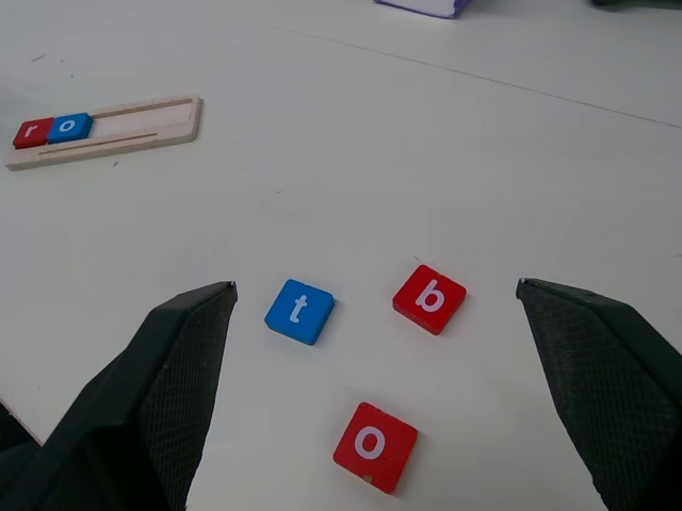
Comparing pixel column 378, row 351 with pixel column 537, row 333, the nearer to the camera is pixel column 537, row 333.
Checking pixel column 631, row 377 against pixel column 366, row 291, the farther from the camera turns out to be pixel column 366, row 291.
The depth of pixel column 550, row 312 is 0.091 meters.
